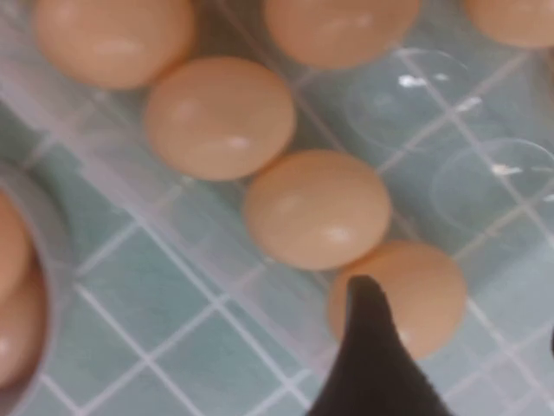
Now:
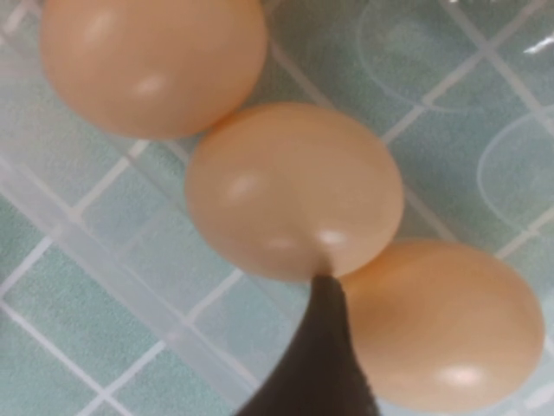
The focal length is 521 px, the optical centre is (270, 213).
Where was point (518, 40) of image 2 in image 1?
[470, 108]
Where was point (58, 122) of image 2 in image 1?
[141, 145]
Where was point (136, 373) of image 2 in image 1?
[176, 343]
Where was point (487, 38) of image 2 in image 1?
[451, 105]
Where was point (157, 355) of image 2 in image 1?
[194, 328]
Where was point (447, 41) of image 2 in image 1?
[422, 106]
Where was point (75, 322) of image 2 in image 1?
[134, 299]
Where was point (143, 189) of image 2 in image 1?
[198, 197]
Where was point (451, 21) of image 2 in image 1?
[425, 93]
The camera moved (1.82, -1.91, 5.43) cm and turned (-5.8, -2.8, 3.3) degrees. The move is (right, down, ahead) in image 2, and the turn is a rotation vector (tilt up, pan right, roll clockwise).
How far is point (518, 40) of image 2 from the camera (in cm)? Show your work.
Same point in image 1: (470, 108)
Lens distortion: small
With the camera's turn undone = (470, 108) rotated by (5.8, 2.8, -3.3) degrees = (498, 36)
Disparity in x = 498 - 518 = -20 px
Pixels from centre = 498 - 270 = 228 px
Depth = (focal length · move right - pixels from centre · move ahead) / disparity = (521 · 1.82 - 228 · 5.43) / (-20) = (948.22 - 1238.04) / (-20) = -289.82 / (-20) = 14.5 cm
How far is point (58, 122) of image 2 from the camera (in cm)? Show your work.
Same point in image 1: (141, 145)
Lens distortion: small
With the camera's turn undone = (141, 145) rotated by (5.8, 2.8, -3.3) degrees = (160, 98)
Disparity in x = 160 - 58 = 102 px
Pixels from centre = 160 - 270 = -110 px
Depth = (focal length · move right - pixels from centre · move ahead) / disparity = (521 · 1.82 - (-110) · 5.43) / 102 = (948.22 - (-597.3)) / 102 = 1545.52 / 102 = 15.2 cm
